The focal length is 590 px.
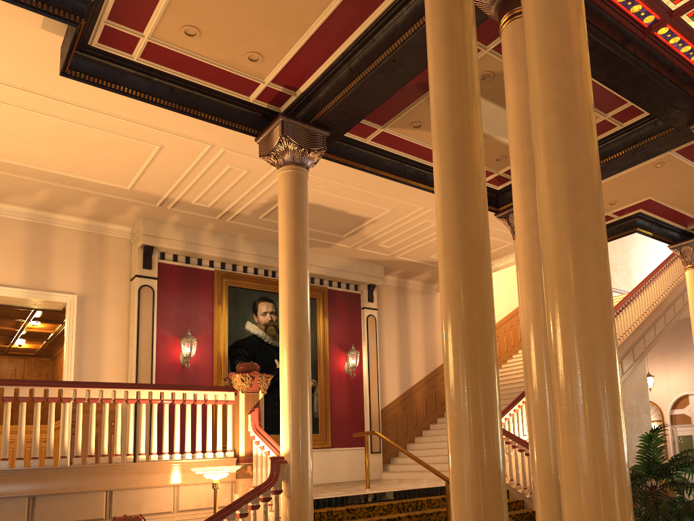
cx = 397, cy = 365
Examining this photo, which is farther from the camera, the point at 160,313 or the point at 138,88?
the point at 160,313

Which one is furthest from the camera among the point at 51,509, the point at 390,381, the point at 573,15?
the point at 390,381

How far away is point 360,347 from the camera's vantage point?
13.2 m

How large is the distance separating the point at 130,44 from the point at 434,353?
1018cm

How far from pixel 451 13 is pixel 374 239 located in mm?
7798

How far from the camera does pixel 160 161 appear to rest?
8.37 metres

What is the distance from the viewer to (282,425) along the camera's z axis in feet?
21.1

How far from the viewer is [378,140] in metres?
7.90

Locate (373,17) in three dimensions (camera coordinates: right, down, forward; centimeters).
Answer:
(-24, -333, 565)

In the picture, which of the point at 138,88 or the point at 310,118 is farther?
the point at 310,118

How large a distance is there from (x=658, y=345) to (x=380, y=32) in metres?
15.8

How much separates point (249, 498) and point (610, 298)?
4264 mm

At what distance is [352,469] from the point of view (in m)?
12.6

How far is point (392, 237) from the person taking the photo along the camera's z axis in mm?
11709

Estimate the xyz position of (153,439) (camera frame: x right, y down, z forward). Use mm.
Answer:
(-2726, 840, 6725)

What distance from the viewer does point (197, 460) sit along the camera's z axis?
22.8 ft

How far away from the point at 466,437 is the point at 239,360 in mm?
8479

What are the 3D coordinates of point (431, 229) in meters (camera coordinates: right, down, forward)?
(0.70, -2.64, 11.45)

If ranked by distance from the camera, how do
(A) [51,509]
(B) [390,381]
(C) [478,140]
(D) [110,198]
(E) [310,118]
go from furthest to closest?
(B) [390,381] > (D) [110,198] > (E) [310,118] > (A) [51,509] > (C) [478,140]

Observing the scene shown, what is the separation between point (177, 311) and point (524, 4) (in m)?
8.74

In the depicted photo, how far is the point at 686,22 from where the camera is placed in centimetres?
594

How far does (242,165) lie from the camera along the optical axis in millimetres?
8588

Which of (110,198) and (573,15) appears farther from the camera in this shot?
(110,198)
